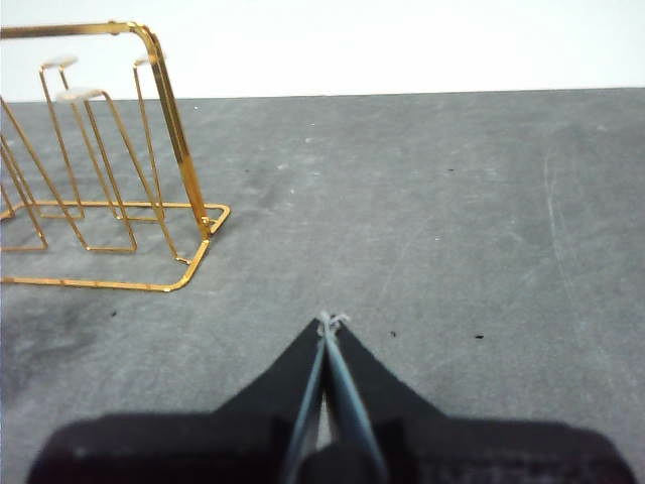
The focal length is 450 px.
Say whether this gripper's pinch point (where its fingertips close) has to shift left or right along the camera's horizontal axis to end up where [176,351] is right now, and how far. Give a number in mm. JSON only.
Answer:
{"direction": "left", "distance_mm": 97}

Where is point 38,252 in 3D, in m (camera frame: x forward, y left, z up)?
(0.391, 0.250, -0.010)

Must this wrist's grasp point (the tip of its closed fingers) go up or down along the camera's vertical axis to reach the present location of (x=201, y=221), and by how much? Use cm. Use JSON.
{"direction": "up", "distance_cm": 4.2}

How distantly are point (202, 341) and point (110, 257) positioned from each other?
141 mm

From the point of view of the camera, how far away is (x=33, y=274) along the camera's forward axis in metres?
0.365

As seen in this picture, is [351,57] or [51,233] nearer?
[51,233]

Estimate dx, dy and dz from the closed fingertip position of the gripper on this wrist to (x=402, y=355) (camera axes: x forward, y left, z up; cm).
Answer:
(14.1, -4.4, -4.4)

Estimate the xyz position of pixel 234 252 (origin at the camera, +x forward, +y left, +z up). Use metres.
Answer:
(0.376, 0.080, -0.010)

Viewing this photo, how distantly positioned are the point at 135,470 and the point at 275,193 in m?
0.416

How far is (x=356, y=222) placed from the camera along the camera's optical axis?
405 millimetres

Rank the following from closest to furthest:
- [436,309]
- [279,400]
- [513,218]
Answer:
[279,400] → [436,309] → [513,218]

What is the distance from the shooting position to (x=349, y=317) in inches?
11.99

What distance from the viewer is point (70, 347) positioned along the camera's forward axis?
0.296m

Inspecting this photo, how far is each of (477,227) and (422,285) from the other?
0.308 feet

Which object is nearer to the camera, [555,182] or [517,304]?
[517,304]

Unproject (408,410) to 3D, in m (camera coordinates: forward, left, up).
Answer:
(0.082, -0.014, -0.031)

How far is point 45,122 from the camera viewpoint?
0.690 meters

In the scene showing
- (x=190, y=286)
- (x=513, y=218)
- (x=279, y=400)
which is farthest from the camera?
(x=513, y=218)

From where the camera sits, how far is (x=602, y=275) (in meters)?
0.325

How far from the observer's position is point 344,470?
2.98 inches

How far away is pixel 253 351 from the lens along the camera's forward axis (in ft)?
0.933

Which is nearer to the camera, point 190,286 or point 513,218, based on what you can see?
point 190,286

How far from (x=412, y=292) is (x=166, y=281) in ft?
0.608

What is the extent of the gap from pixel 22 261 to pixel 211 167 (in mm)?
210

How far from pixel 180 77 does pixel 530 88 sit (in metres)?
0.552

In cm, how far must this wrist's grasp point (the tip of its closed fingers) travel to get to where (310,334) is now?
1.9

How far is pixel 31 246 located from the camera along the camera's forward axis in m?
0.400
